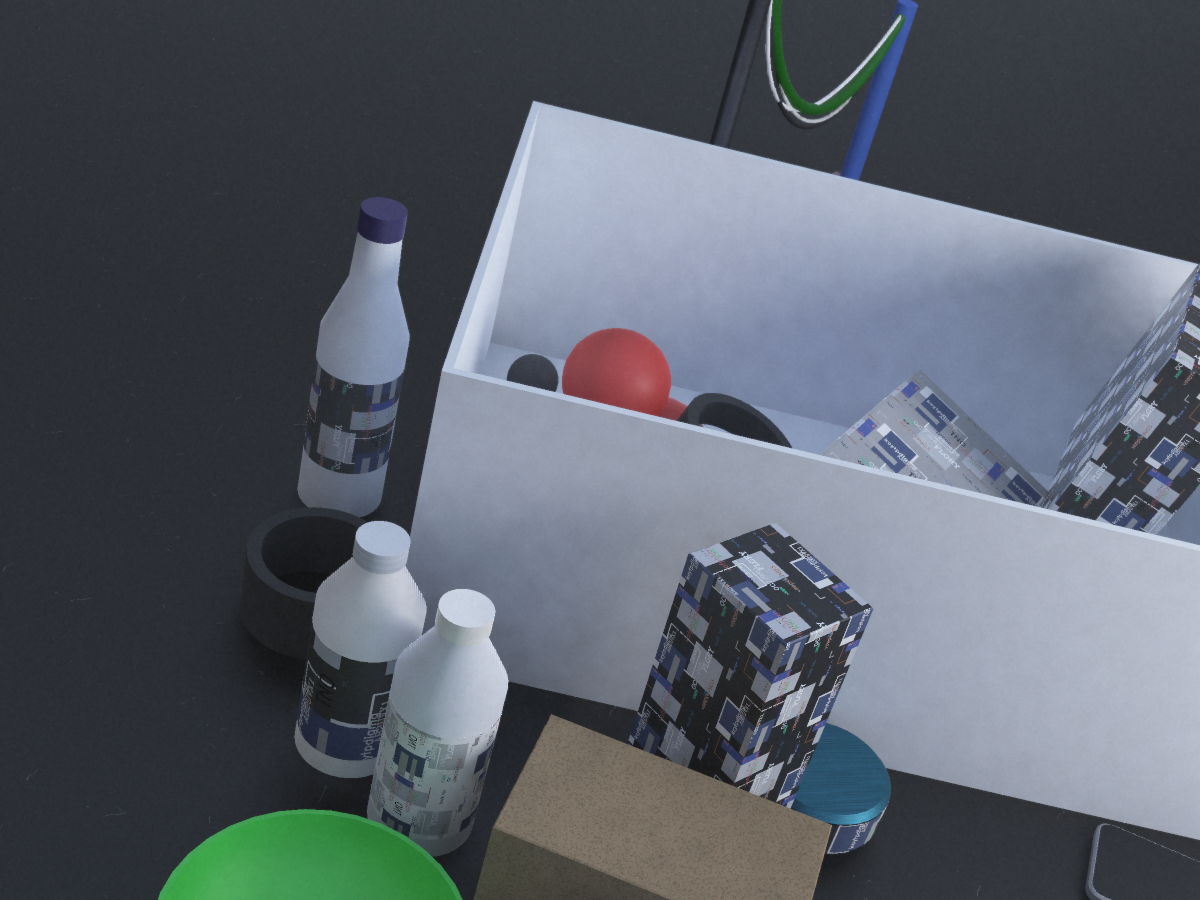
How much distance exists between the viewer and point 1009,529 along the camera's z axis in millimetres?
943

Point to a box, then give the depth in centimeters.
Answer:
[750,663], 86.0 centimeters

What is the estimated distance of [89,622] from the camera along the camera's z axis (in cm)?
100.9

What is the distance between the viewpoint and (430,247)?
4.861 ft

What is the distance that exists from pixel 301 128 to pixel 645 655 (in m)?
0.814

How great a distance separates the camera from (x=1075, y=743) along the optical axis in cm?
103.1

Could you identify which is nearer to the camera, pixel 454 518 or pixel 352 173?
pixel 454 518

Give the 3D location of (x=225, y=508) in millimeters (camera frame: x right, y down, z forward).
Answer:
(-259, 40, 1125)

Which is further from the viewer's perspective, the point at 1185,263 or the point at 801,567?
the point at 1185,263

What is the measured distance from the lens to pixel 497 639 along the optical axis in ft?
3.374

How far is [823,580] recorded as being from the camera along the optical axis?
2.902ft

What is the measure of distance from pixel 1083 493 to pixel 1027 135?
1.057 meters

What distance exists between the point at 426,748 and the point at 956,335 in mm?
644

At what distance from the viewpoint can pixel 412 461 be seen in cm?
121.5

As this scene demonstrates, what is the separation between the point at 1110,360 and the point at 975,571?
1.415ft

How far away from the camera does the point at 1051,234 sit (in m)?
1.264

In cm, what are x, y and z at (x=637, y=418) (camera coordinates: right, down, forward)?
(2.1, -1.8, 92.5)

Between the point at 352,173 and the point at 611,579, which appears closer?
the point at 611,579
